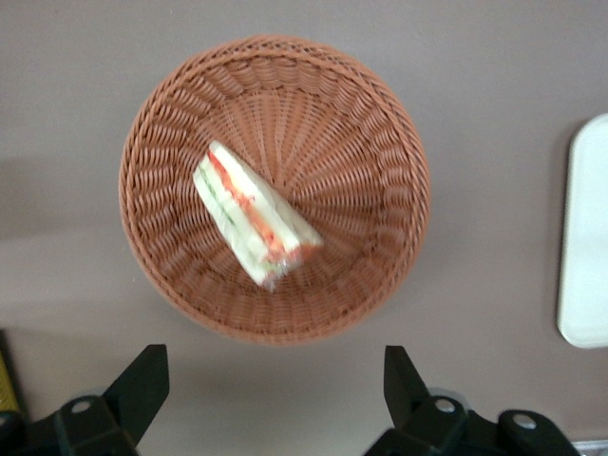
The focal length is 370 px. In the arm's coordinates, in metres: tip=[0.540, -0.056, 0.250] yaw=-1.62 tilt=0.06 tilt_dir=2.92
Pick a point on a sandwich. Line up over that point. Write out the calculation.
Sandwich: at (269, 237)
Spot straight below the gripper: (291, 265)
Gap right in the image ≈ -0.017 m
Gap up in the image ≈ 0.020 m
Image right, in the arm's axes = (cos(yaw), sin(yaw)) = (cos(-1.62), sin(-1.62)) = (-0.049, -0.999)
Image up, in the arm's axes = (-sin(yaw), cos(yaw)) = (0.999, -0.049)
Move = gap right × image right + gap up × image up = -0.017 × (-0.049, -0.999) + 0.020 × (0.999, -0.049) = (0.021, 0.016) m
New position = tip + move = (0.540, -0.056) + (0.021, 0.016) = (0.561, -0.040) m
Distance to move = √(0.021² + 0.016²) = 0.026 m
Already lined up (within 0.02 m)? 0.026 ≥ 0.02, so no
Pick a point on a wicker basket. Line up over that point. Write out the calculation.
Wicker basket: at (315, 123)
Spot straight below the gripper: (291, 265)
Gap right in the image ≈ 0.022 m
Gap up in the image ≈ 0.112 m
Image right, in the arm's axes = (cos(yaw), sin(yaw)) = (cos(-1.62), sin(-1.62)) = (-0.049, -0.999)
Image up, in the arm's axes = (-sin(yaw), cos(yaw)) = (0.999, -0.049)
Move = gap right × image right + gap up × image up = 0.022 × (-0.049, -0.999) + 0.112 × (0.999, -0.049) = (0.111, -0.027) m
New position = tip + move = (0.540, -0.056) + (0.111, -0.027) = (0.651, -0.083) m
Distance to move = √(0.111² + (-0.027)²) = 0.114 m
Already lined up (within 0.02 m)? 0.114 ≥ 0.02, so no
